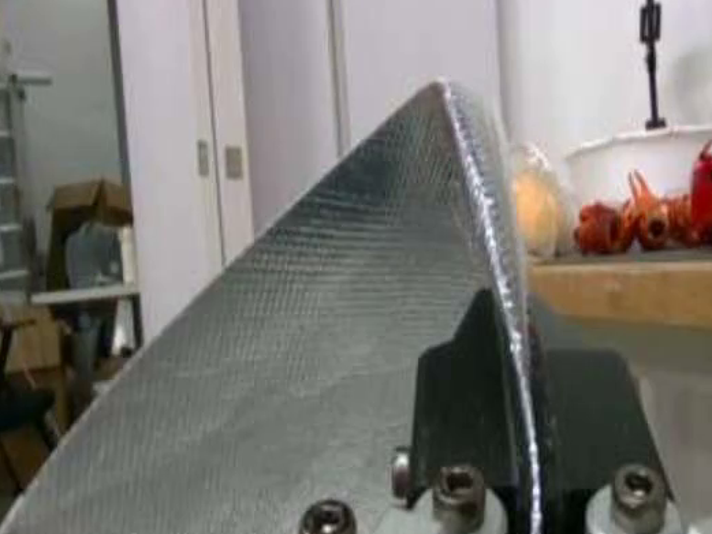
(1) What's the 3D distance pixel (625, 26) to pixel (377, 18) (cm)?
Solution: 52.8 centimetres
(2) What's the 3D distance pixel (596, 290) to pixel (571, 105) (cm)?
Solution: 109.2 centimetres
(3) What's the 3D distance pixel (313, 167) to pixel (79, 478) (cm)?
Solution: 123.5 centimetres
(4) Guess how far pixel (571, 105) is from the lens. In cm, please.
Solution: 135.5 centimetres
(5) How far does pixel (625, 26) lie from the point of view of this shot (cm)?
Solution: 119.9 centimetres
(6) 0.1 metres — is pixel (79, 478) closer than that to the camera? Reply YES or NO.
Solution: NO
